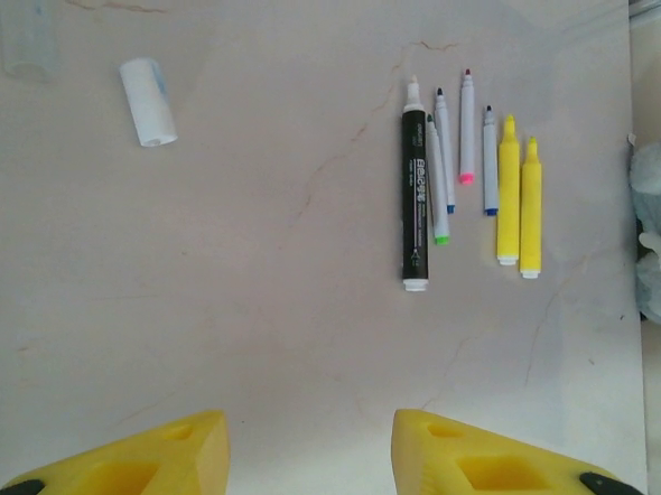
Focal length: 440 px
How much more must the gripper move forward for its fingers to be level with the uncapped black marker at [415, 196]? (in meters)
0.194 m

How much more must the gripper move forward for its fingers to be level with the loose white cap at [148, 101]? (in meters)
0.113 m

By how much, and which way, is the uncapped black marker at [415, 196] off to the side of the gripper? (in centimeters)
right: 6.6 cm

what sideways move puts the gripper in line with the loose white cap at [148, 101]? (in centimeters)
left: 6.3 cm

